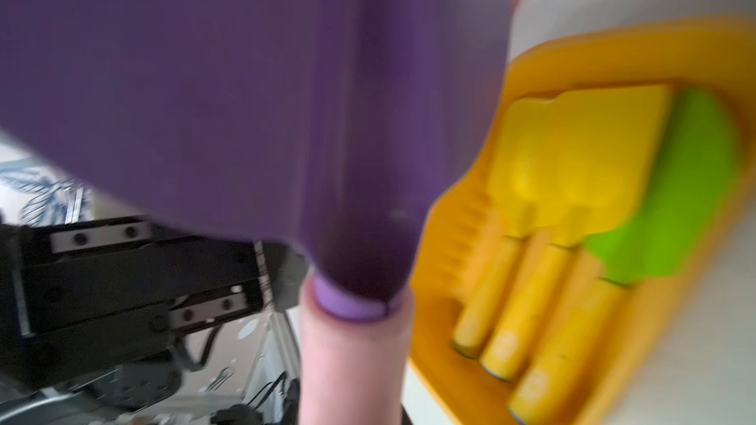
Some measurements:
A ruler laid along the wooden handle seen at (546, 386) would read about 10.0 cm.
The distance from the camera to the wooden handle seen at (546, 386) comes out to 19.2 cm.
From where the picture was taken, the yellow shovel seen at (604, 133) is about 20.1 cm away.
